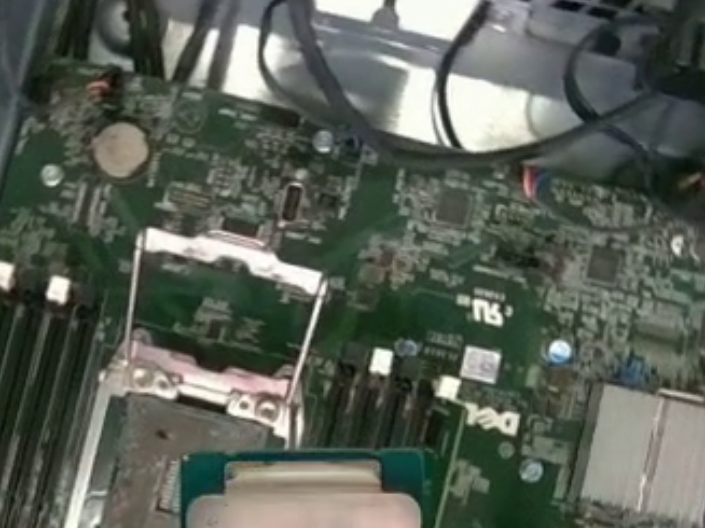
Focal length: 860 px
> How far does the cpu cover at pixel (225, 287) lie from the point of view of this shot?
309 mm.
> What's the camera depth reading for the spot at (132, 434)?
299 mm.
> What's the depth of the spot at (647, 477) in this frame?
309 mm.
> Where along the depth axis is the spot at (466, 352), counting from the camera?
315 mm.
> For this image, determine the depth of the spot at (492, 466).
314 mm.
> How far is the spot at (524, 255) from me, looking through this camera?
315 mm.
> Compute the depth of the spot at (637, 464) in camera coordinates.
308 mm.
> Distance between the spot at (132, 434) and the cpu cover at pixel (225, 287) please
62 mm.
